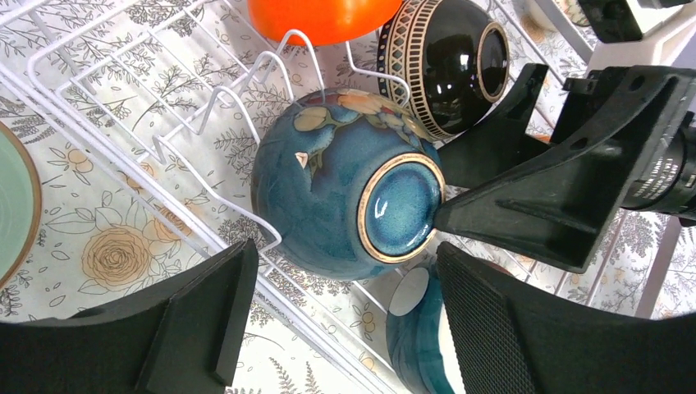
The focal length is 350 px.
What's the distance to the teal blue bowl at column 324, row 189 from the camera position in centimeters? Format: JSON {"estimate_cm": 17.4}
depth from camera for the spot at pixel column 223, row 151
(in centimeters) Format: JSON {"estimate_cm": 26.8}
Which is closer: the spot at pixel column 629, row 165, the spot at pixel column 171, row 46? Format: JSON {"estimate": "spot at pixel column 629, row 165"}
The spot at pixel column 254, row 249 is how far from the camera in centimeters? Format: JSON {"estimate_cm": 14.6}
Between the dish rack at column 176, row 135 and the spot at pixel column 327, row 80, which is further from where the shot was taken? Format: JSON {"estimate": "spot at pixel column 327, row 80"}
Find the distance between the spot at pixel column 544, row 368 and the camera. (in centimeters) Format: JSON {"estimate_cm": 6.5}
